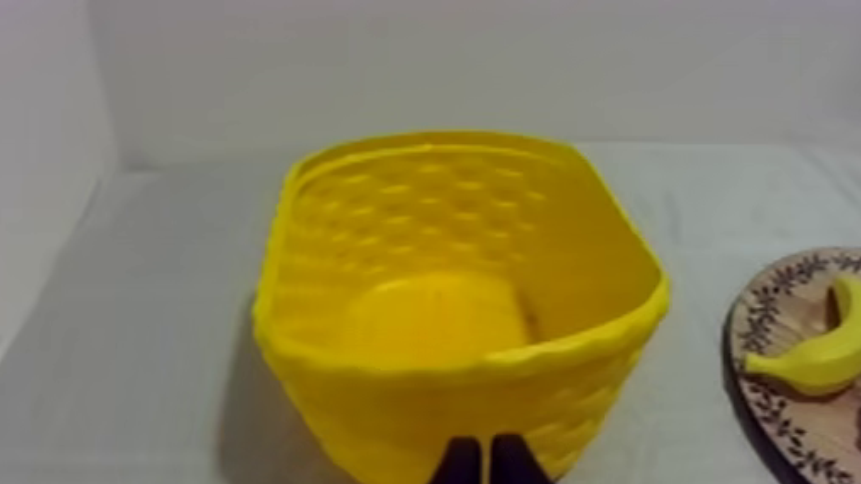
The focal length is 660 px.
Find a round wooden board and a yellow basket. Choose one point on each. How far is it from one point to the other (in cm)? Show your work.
Round wooden board: at (822, 433), depth ≈ 35.2 cm
Yellow basket: at (462, 299), depth ≈ 46.8 cm
Difference in the image plane ≈ 23.4 cm
Depth difference = 46.8 − 35.2 = 11.6 cm
Total distance = √(difference in the image plane² + depth difference²) = √(23.4² + 11.6²) = 26.1 cm
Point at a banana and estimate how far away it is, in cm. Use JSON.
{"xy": [819, 367], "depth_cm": 36.1}
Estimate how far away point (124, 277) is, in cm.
50.1
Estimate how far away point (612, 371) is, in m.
0.29
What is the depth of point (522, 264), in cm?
47.1
